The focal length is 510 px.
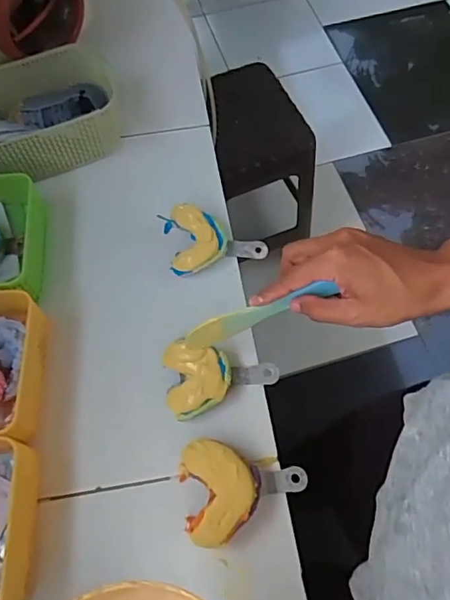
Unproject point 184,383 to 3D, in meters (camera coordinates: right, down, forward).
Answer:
(-0.038, 0.077, 0.482)

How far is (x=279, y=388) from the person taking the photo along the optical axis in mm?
1034

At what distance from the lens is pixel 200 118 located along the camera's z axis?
78.8 cm

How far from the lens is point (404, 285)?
0.386 meters

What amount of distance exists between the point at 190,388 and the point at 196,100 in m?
0.484

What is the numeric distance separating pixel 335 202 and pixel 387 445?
2.708 ft

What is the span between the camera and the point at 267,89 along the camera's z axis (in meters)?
1.115

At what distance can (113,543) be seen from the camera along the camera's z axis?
487 mm

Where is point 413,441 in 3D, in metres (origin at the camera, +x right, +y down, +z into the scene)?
(0.143, 0.107, 0.404)

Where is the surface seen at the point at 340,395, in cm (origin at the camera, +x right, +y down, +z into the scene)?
(22.4, 18.3, 101.9)

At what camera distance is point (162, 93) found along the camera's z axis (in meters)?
0.760

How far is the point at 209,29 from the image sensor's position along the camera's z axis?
2.039m

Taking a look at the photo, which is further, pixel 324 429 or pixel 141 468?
pixel 324 429

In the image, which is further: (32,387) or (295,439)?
(295,439)

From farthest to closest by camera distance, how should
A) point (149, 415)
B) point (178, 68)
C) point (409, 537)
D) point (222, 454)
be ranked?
point (178, 68), point (149, 415), point (222, 454), point (409, 537)

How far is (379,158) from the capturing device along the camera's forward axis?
1.589 meters

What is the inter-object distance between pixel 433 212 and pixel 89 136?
1.238 meters

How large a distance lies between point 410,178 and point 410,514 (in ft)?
4.518

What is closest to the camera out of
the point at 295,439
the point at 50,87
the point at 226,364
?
the point at 226,364

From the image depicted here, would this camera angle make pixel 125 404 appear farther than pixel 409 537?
Yes

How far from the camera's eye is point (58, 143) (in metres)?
0.551

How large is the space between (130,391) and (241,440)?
0.430ft

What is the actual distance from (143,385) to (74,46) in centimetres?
39.5
